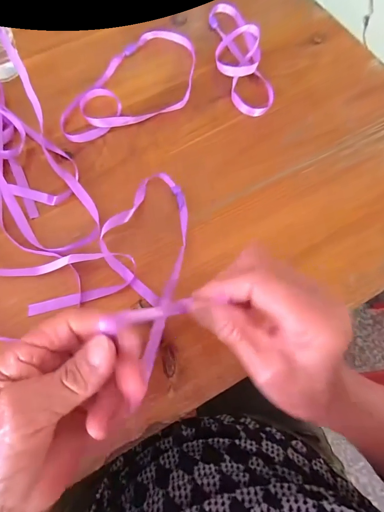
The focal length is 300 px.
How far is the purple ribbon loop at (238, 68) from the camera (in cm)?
35.7
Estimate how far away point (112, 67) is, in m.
0.336
